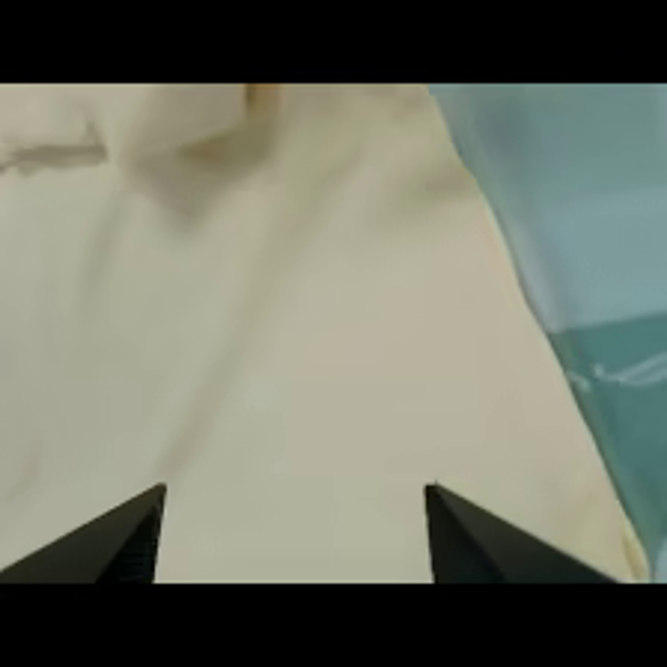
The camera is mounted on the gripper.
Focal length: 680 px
From where the picture was taken, the point at (576,486) is about 25.4 centimetres away.
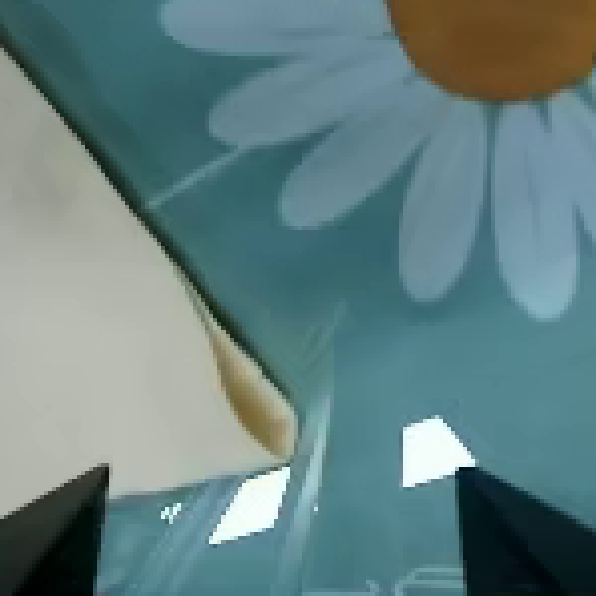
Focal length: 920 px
From where the picture was taken, the point at (94,267) is about 23.1 centimetres away.
